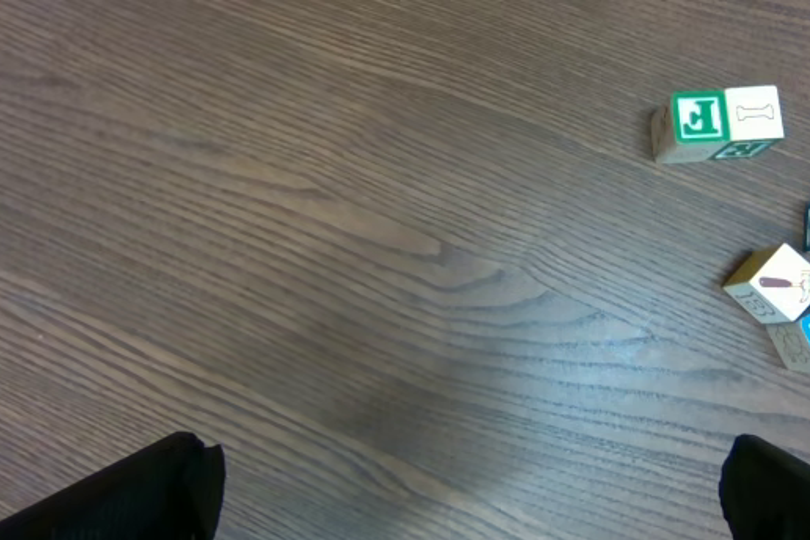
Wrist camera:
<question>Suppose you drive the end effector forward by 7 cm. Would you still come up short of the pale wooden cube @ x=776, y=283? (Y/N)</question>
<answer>Y</answer>
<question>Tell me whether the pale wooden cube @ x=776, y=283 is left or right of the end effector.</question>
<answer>Right</answer>
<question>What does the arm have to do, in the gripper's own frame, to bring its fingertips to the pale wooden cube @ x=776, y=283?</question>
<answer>Right 17.0 cm, down 4.4 cm, forward 16.8 cm</answer>
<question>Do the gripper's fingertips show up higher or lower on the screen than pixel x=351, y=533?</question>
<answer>Higher</answer>
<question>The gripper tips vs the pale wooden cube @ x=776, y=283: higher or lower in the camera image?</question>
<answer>Lower</answer>
